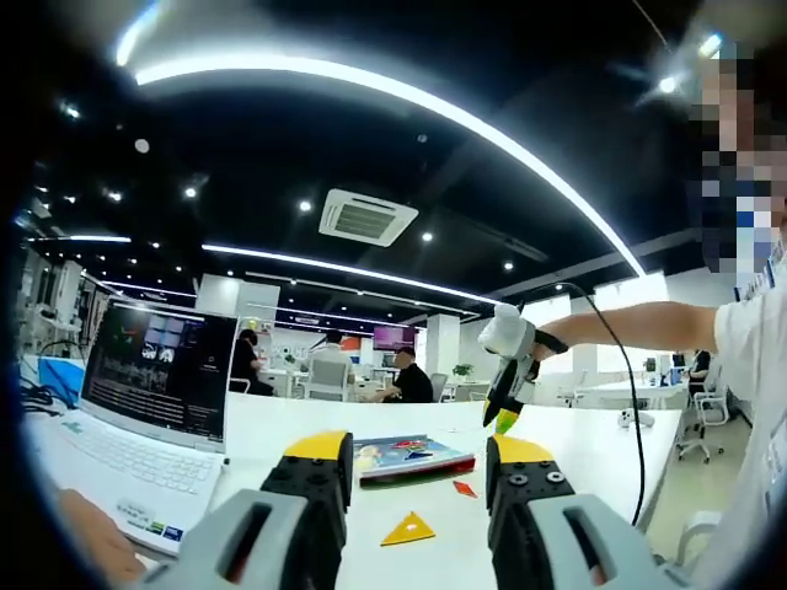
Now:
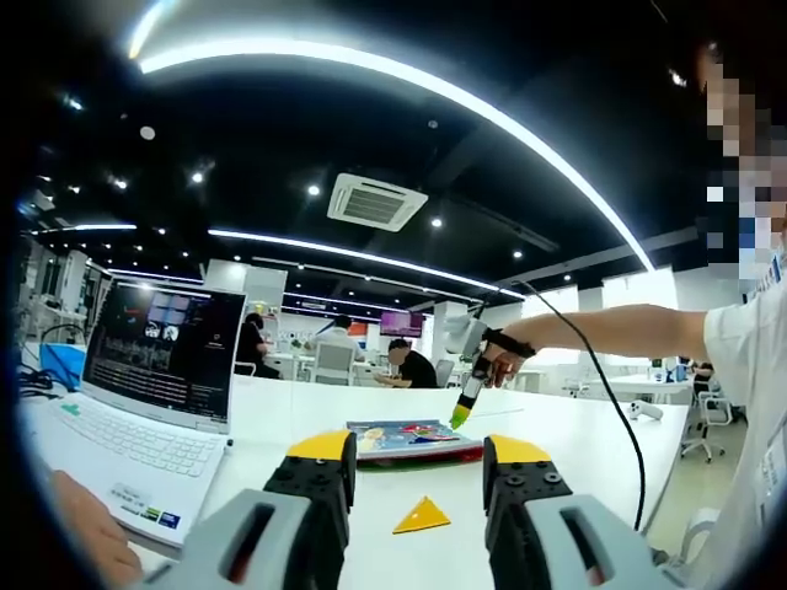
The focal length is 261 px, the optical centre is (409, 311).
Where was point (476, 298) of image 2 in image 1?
[468, 310]
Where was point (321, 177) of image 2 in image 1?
[312, 193]
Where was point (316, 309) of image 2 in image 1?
[309, 323]
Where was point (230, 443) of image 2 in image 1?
[227, 461]
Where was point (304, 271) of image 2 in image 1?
[296, 286]
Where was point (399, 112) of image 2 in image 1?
[388, 127]
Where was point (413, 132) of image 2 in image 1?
[403, 146]
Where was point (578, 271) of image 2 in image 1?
[569, 280]
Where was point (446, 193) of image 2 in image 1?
[436, 207]
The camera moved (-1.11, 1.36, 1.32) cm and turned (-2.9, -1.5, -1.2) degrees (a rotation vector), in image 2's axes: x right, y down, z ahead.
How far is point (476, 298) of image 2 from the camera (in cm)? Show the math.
In image 1: (468, 310)
Lens distortion: small
Without the rotation = (468, 310) rotated by (2.9, 1.5, 1.2) degrees = (475, 298)
Shift in x = 475 - 476 = -1 px, too small to triangulate
Depth by eye ≈ 451.4 cm
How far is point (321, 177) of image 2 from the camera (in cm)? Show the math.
In image 1: (312, 193)
Lens distortion: too large to triangulate
Depth by eye ≈ 223.1 cm
